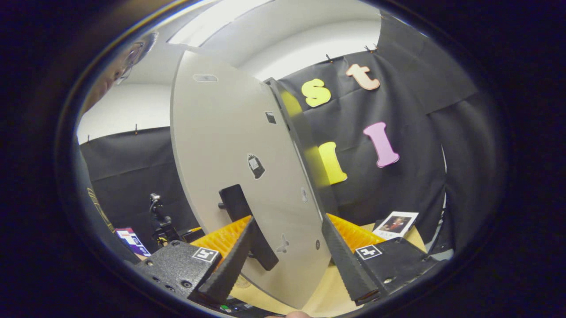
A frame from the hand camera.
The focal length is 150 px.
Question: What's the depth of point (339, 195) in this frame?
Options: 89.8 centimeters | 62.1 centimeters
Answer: 89.8 centimeters

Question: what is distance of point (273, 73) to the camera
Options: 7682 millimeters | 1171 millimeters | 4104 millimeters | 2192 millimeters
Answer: 1171 millimeters

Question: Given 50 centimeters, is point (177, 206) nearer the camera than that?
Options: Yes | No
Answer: No

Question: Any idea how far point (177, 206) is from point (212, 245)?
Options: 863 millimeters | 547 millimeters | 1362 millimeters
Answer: 863 millimeters

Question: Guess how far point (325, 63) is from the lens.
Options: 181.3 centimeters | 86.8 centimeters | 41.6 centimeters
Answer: 86.8 centimeters

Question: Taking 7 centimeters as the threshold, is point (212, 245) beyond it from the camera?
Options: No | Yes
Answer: Yes

